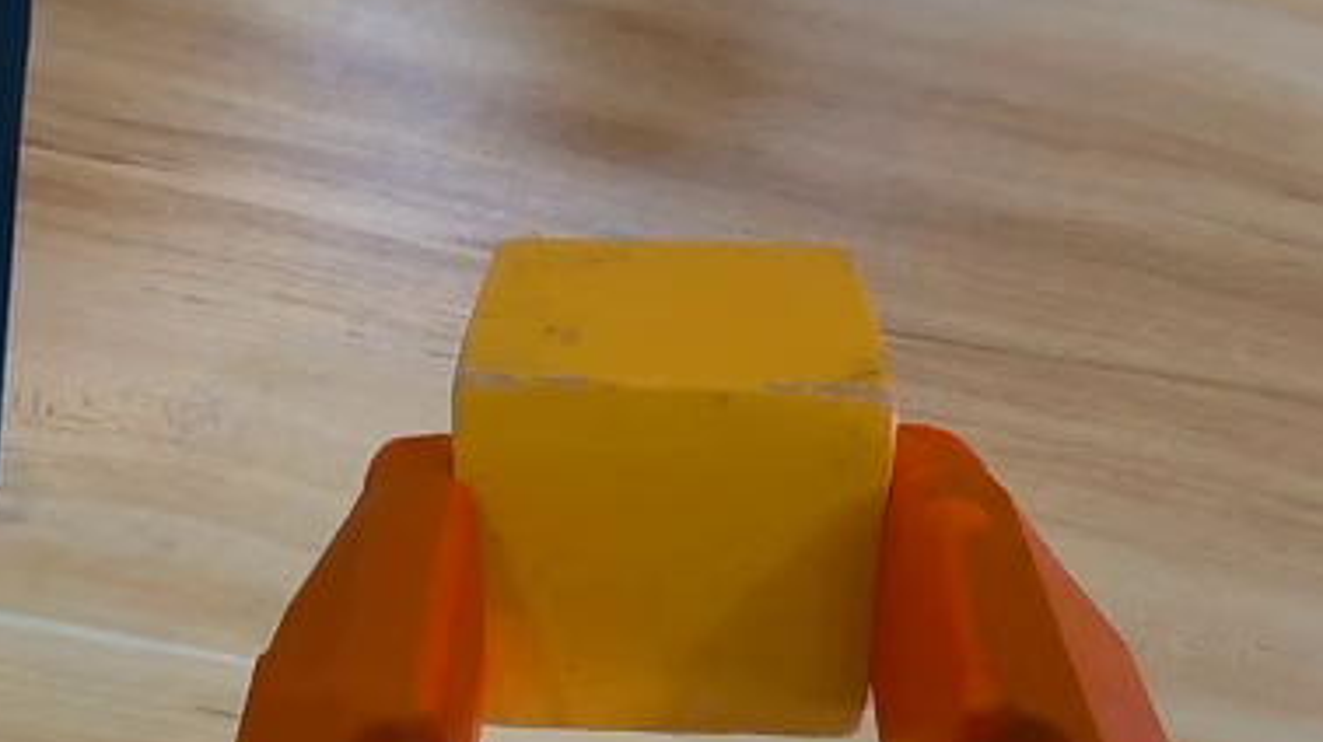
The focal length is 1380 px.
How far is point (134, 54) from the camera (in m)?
0.218
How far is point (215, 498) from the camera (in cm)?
25.5
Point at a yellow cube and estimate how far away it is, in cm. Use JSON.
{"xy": [673, 425], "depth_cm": 12.6}
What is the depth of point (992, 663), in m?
0.105
